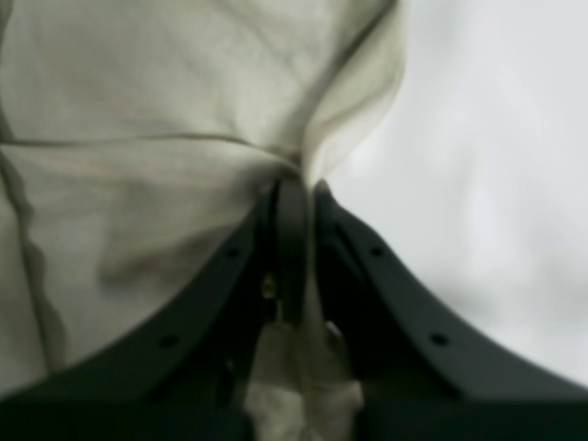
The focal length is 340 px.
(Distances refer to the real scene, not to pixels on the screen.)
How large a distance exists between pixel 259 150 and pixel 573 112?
0.424 feet

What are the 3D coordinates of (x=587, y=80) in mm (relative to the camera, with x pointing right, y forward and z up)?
(119, 131, 57)

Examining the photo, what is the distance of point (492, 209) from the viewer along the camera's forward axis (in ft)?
0.459

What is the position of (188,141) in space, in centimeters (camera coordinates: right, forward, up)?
(-3.8, 12.2, 2.8)

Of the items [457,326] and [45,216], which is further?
[45,216]

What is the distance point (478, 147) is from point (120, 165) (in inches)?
5.47

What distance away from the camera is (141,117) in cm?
12.2

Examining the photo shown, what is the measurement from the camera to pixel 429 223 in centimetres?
14.3

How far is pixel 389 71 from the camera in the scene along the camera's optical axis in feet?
0.399

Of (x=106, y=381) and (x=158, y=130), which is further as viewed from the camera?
(x=158, y=130)

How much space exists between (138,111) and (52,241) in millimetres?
57

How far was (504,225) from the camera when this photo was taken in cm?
14.1

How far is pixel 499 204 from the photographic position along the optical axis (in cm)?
14.0

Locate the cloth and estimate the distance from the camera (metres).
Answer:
(127,122), 0.122 metres

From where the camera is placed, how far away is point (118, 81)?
12.0cm

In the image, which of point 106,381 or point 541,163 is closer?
point 106,381

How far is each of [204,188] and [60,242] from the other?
2.20 inches

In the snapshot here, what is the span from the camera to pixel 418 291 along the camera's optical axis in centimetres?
7.0
